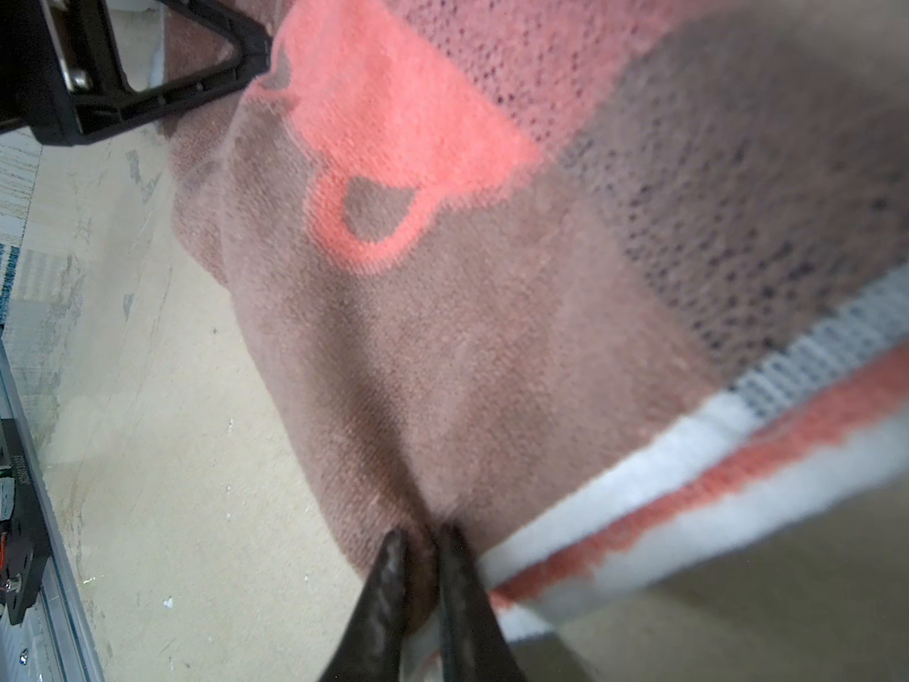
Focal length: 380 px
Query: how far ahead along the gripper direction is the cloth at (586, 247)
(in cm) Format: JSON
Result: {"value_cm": 0.8}
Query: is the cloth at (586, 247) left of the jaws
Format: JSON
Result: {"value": false}
